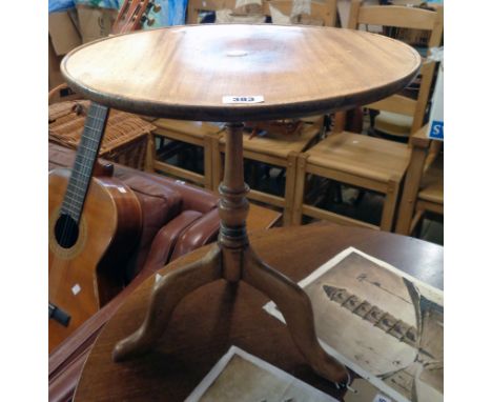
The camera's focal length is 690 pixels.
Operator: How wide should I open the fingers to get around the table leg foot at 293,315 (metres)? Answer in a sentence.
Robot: The width across the table leg foot at 293,315 works out to 0.05 m.
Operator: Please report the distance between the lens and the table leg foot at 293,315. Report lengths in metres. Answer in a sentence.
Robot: The range from the camera to the table leg foot at 293,315 is 1.17 m.
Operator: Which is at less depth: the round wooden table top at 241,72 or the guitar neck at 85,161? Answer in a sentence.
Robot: Depth-wise, of the round wooden table top at 241,72 and the guitar neck at 85,161, the nearer is the round wooden table top.
